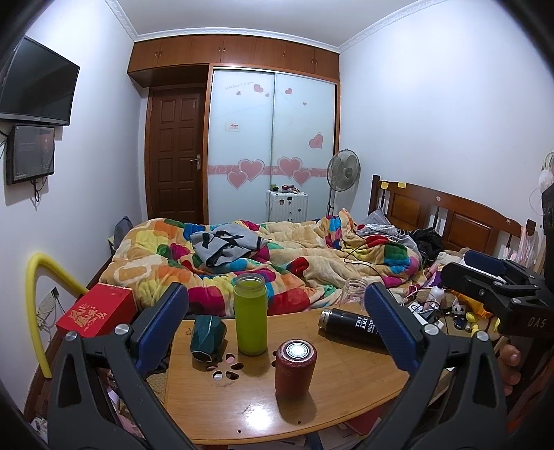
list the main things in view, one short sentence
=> A wooden table with a green bottle, a dark red cylinder, a black bottle and a dark teal cup, plus a bed with a colourful quilt, a fan, a wardrobe and wall-mounted screens.
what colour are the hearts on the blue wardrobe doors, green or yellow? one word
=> Pink
Estimate the distance from the camera to the spot at pixel x=392, y=277. In cm, please.
=> ~88.6cm
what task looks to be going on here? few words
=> Handling bottles and cups on a table
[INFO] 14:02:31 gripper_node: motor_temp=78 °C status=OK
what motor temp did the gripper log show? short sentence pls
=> The log shows a motor temp of 78 °C.
The dark green faceted cup at pixel x=207, y=337 or the wooden table at pixel x=346, y=398: which one is nearer the camera?
=> the wooden table
Measured from the camera, is the green bottle at pixel x=250, y=318 farther than the black flask at pixel x=349, y=327? Answer yes or no.
=> no
